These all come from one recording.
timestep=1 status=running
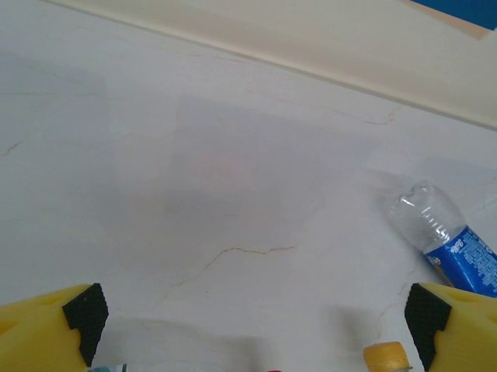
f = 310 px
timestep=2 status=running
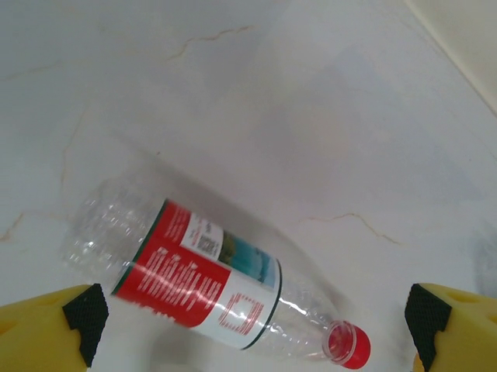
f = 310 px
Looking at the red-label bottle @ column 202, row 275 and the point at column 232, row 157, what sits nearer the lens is the red-label bottle @ column 202, row 275.
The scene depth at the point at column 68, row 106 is 22 cm.
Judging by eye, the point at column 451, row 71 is 42 cm from the camera.
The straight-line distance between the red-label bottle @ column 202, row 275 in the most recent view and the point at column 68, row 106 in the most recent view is 16 cm.
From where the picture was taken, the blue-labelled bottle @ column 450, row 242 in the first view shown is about 29 cm away.
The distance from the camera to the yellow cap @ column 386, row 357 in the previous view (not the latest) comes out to 22 cm.
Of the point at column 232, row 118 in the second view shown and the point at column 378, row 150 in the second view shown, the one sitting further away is the point at column 378, row 150 in the second view shown.
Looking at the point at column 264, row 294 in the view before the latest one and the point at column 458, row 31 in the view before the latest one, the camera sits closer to the point at column 264, row 294 in the view before the latest one.
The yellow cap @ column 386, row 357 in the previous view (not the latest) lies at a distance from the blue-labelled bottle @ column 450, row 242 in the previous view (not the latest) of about 14 cm.
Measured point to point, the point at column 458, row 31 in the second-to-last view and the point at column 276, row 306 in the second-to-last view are 45 cm apart.
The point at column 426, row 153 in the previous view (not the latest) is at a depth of 44 cm.
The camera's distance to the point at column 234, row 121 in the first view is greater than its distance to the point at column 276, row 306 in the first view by 10 cm.
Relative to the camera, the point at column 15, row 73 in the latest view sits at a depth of 21 cm.
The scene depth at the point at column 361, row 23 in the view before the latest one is 42 cm.
